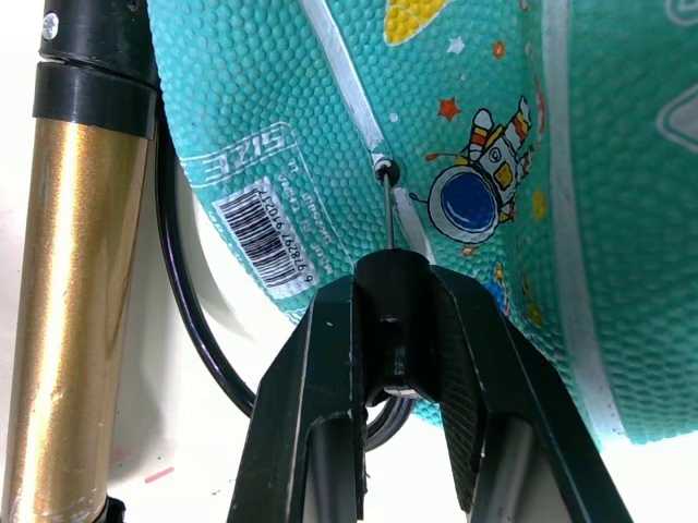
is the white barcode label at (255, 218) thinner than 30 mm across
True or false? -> True
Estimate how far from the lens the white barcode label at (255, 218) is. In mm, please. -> 110
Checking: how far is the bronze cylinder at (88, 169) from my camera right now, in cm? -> 11.8
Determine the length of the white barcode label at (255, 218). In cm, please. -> 3.1
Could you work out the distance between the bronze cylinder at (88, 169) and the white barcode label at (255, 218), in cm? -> 5.1
